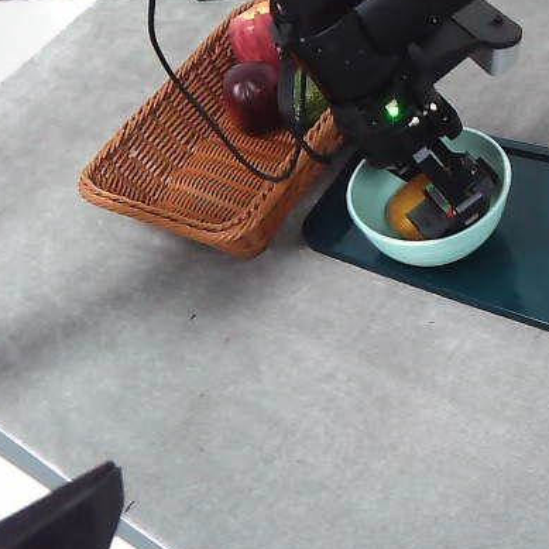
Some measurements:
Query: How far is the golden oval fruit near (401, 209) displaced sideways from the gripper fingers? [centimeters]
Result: 3.4 centimetres to the right
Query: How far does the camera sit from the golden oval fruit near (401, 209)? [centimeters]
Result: 47.8 centimetres
